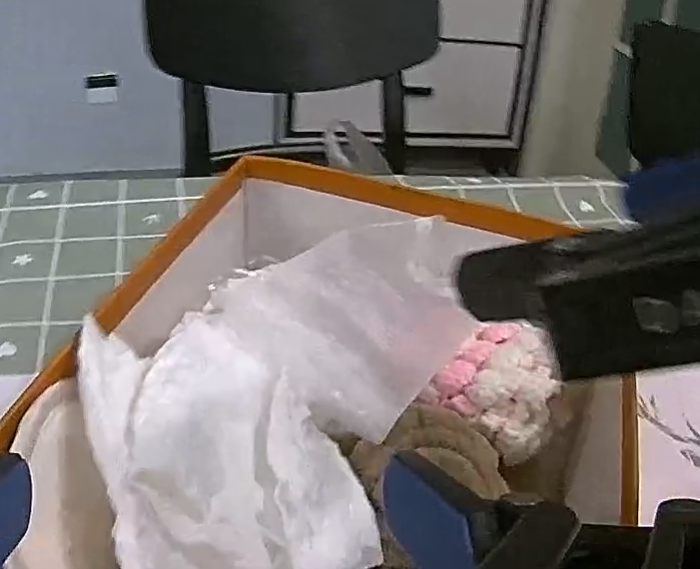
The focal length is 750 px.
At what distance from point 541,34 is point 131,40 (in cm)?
115.6

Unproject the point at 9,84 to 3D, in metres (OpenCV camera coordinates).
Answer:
(-0.883, -0.538, 1.780)

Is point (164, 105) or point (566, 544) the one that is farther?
point (164, 105)

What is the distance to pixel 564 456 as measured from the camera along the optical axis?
1.107 feet

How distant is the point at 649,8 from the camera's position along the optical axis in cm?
172.0

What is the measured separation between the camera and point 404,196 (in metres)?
0.40

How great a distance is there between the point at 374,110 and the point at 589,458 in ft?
6.29

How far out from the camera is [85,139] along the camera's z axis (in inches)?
75.87

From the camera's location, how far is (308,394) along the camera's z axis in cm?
29.4

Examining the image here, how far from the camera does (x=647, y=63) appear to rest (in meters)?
0.78

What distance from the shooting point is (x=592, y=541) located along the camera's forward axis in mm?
97

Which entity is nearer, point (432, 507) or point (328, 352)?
point (432, 507)

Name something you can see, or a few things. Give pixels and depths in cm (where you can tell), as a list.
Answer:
- orange-rimmed box (124, 309): 30.2 cm
- brown plush (422, 448)
- green checked cloth (22, 269): 49.0 cm

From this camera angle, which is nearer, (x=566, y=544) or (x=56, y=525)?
(x=566, y=544)

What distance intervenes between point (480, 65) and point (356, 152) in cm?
140.8

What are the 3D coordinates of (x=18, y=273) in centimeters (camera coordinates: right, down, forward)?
(-22.9, -0.8, 48.3)

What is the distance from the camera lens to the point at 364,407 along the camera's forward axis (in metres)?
0.29

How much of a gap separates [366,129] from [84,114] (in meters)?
0.81
